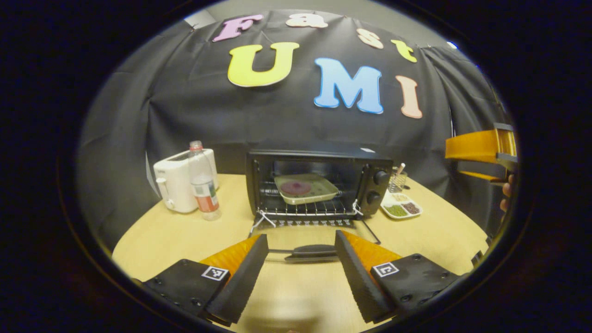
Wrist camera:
Q: Work out how far the spot at pixel column 176, row 167 is from the camera's viewpoint. Use m.
A: 0.304m
Q: Between the spot at pixel column 225, row 146 and the spot at pixel column 183, row 180, which is nearer the lens?
A: the spot at pixel column 183, row 180
Q: I'd like the distance from the camera to the white toaster. Use m. Answer 'None' if you can't see it.
A: 0.315m
